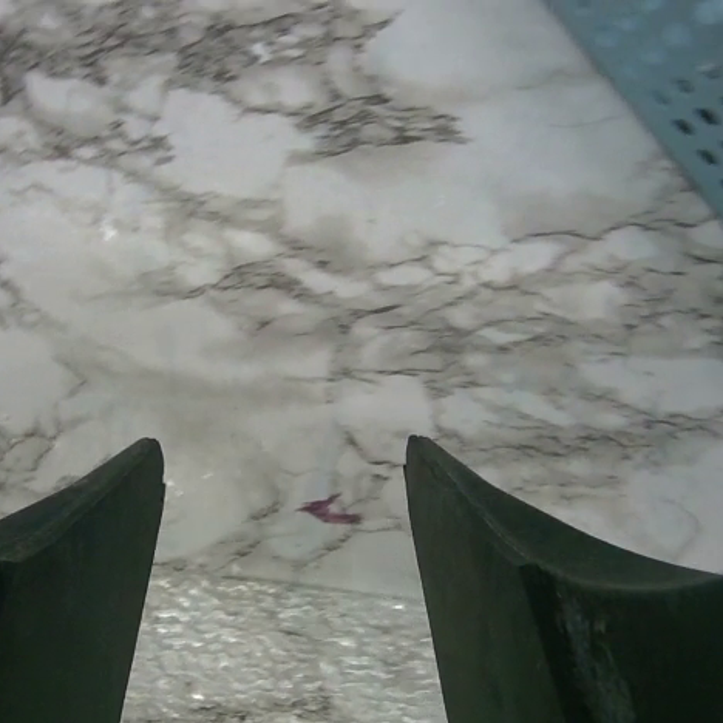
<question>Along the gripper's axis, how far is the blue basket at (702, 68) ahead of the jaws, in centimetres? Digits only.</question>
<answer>11.7</answer>
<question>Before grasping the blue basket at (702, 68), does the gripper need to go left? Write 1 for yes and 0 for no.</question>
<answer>0</answer>
